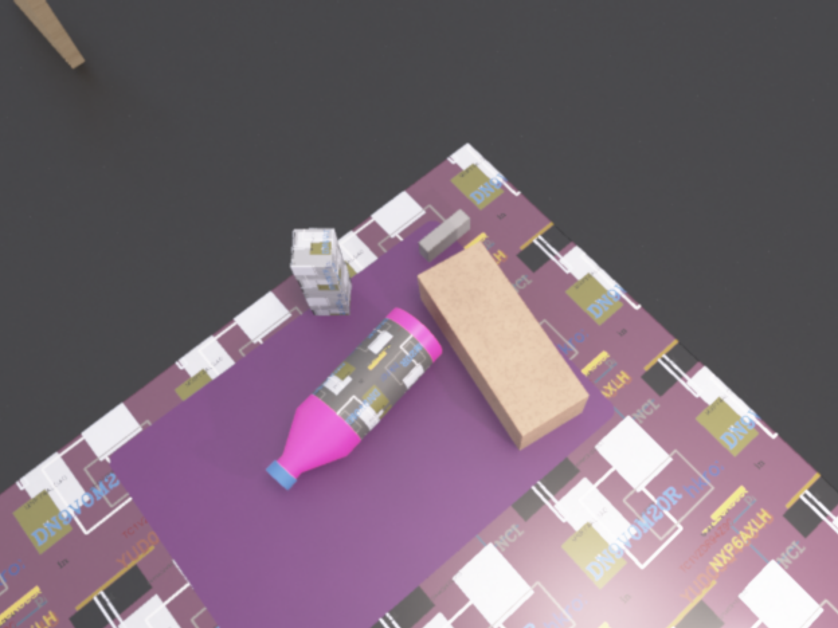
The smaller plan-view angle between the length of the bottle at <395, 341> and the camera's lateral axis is 48 deg.
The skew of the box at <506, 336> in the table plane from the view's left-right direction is 60 deg.
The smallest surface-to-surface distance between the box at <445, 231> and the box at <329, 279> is 0.085 m.
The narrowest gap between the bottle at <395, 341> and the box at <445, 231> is 0.084 m.
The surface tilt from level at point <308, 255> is 0 deg.
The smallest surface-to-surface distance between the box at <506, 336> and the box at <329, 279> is 0.080 m.
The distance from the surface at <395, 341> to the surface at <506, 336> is 0.114 m.
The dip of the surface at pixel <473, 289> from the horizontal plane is 0 deg.
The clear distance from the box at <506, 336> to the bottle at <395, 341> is 0.017 m.
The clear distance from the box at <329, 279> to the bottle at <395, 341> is 0.047 m.
